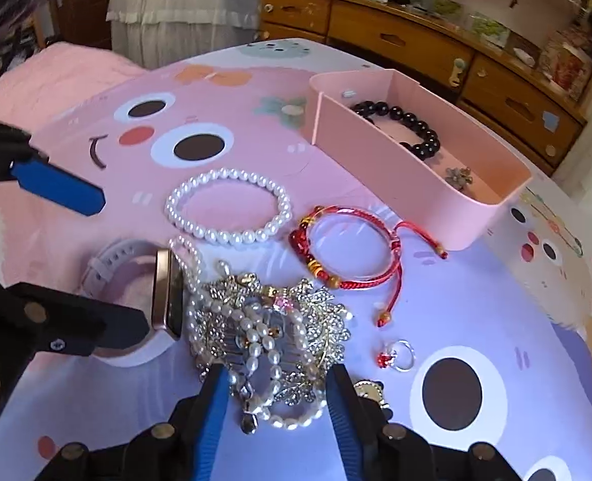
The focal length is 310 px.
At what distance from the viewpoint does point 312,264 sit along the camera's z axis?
0.166m

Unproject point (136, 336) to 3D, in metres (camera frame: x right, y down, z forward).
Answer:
(-0.059, 0.034, 0.099)

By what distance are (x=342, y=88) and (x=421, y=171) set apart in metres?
0.138

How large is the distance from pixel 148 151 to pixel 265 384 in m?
0.209

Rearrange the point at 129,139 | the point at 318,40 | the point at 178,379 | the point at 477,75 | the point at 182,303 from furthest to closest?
the point at 318,40, the point at 477,75, the point at 129,139, the point at 182,303, the point at 178,379

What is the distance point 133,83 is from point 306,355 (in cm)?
39.9

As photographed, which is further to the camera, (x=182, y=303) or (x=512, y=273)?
(x=512, y=273)

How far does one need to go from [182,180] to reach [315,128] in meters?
0.110

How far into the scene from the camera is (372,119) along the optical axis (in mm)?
290

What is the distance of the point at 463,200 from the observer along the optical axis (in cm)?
16.0

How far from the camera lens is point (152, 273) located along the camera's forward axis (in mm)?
159

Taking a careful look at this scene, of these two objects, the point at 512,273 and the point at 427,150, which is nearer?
the point at 512,273

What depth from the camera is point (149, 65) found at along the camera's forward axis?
1.492 metres

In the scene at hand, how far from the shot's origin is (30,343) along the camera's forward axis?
0.177 feet

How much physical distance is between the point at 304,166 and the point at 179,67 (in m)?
0.287

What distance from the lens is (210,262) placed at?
16.7cm

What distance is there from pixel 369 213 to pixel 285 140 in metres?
0.098

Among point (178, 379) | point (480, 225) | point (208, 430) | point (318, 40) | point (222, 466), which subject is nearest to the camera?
point (208, 430)

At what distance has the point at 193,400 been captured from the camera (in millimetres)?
86

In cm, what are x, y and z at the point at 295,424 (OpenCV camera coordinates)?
(0.1, 7.7, 11.4)

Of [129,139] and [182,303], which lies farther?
[129,139]

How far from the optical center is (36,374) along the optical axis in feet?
0.369

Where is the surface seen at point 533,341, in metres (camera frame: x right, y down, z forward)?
(0.163, 0.059, 0.157)
